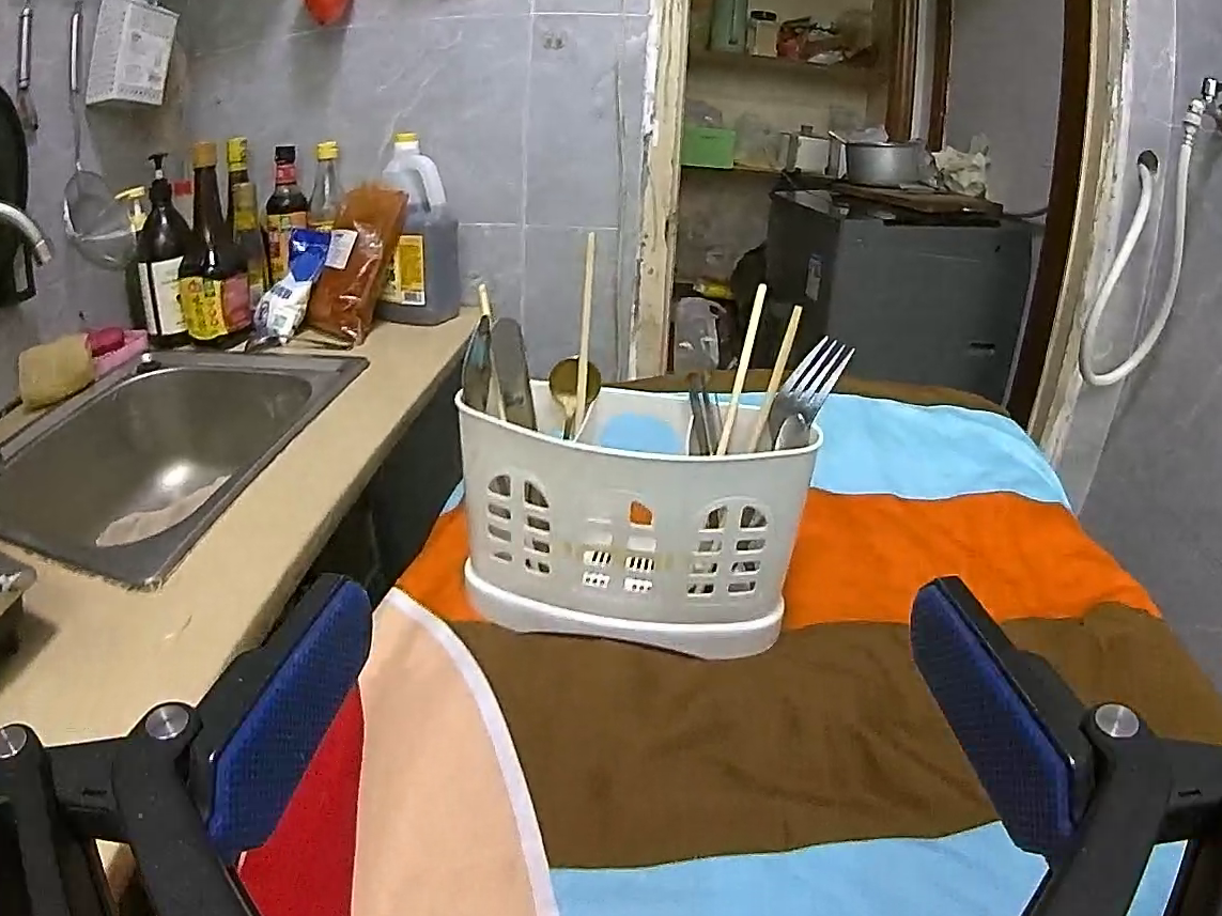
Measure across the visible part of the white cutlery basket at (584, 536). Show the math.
Physical size ≈ 17.4 cm
Edges: (464, 492), (795, 540)
Size in pixels = sqrt((795 - 464)^2 + (540 - 492)^2) = 334 px
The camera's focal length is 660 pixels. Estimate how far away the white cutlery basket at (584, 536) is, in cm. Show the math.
Depth = focal length * physical size / size in pixels = 660 * 17.4 / 334 = 34.4 cm
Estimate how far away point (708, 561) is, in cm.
32.0
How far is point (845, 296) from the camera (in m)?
1.268
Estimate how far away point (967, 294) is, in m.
1.284
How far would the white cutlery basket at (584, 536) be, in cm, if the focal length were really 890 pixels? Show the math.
Depth = focal length * physical size / size in pixels = 890 * 17.4 / 334 = 46.4 cm
